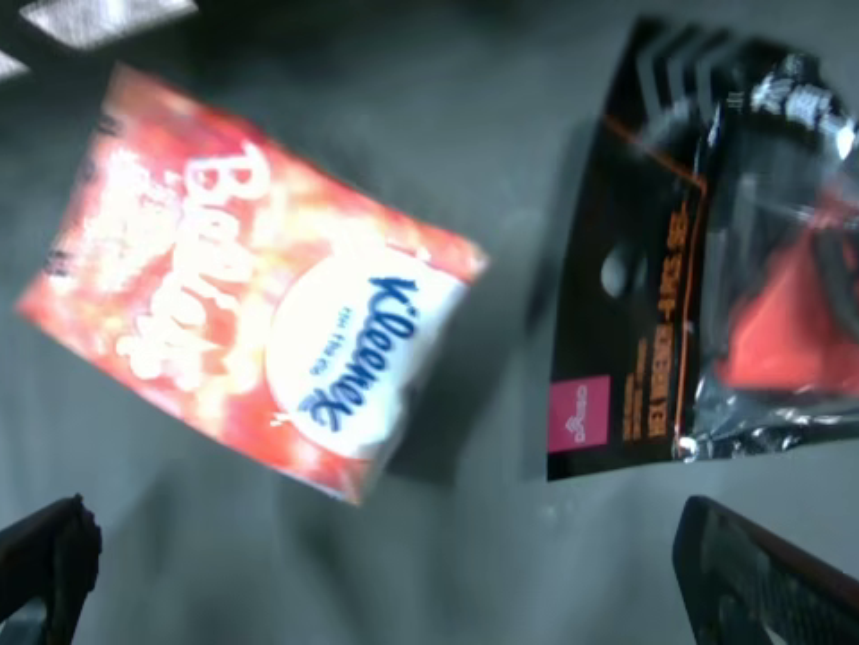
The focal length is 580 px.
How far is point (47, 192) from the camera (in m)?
0.131
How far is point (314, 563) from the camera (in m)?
0.135
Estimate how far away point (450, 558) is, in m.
0.130
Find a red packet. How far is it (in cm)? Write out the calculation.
Location: (251, 292)
Opposite edges: (71, 200), (418, 376)
Apparent size = √((418 − 71)² + (376 − 200)²) = 389 px
Physical size ≈ 8.7 cm
Depth = focal length × physical size ÷ apparent size = 580 × 8.7 ÷ 389 = 13.0 cm
